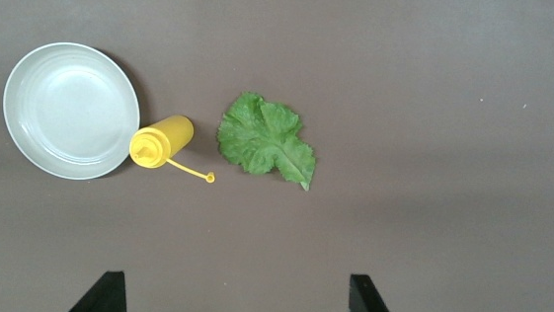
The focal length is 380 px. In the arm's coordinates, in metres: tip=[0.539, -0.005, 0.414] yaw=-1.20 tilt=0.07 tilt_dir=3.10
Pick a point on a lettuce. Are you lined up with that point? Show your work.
Lettuce: at (266, 137)
Spot straight below the gripper: (263, 136)
Error right in the image ≈ 0.004 m
Error up in the image ≈ -0.003 m
Image right, in the arm's axes = (cos(yaw), sin(yaw)) = (cos(-1.20), sin(-1.20)) = (0.362, -0.932)
Image up, in the arm's axes = (-sin(yaw), cos(yaw)) = (0.932, 0.362)
Move = error right · image right + error up · image up = 0.004 · (0.362, -0.932) + (-0.003) · (0.932, 0.362) = (-0.001, -0.005) m
New position = tip + move = (0.539, -0.005) + (-0.001, -0.005) = (0.538, -0.010) m
Distance to move = √((-0.001)² + (-0.005)²) = 0.005 m
Lined up (within 0.02 m)? 0.005 < 0.02, so yes
